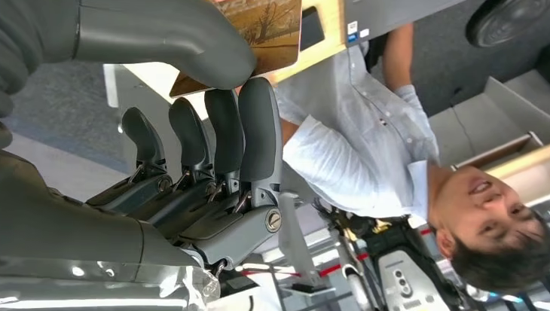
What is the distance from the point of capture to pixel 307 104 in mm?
975

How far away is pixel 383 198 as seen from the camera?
814 mm

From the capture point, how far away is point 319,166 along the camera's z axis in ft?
2.55

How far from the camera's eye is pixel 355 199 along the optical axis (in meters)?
0.80

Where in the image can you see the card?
(261,29)

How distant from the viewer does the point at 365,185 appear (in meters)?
0.80

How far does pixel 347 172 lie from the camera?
78.4 centimetres
